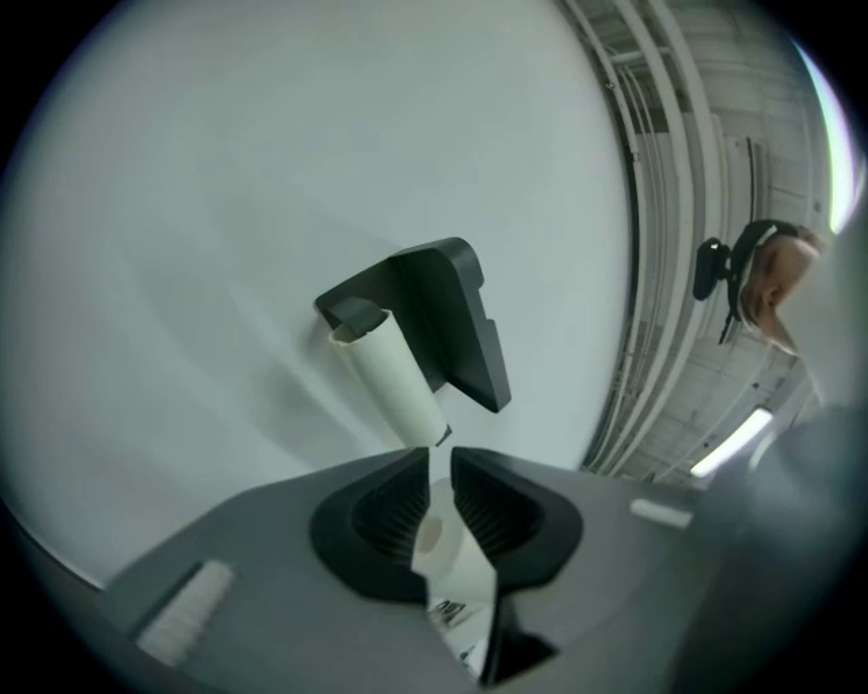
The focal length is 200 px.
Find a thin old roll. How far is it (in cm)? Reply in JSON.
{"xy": [392, 377], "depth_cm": 11.1}
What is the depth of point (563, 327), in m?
0.388
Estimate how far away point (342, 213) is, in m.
0.145
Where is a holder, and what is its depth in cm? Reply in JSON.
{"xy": [441, 319], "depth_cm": 17.6}
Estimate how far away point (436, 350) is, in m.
0.227
